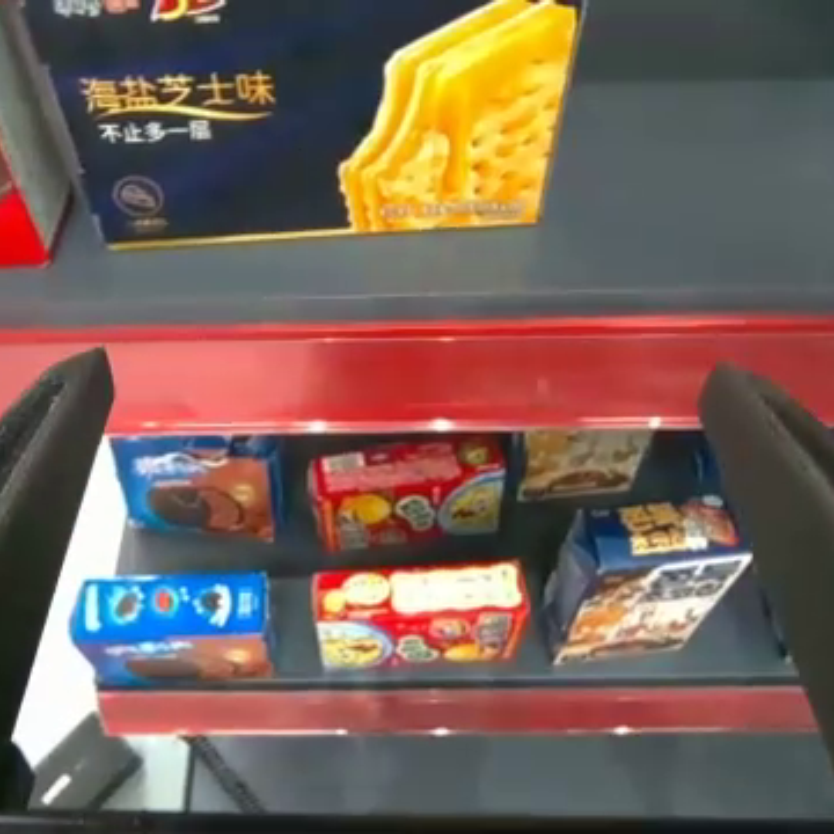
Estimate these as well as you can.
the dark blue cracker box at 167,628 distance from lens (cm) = 50
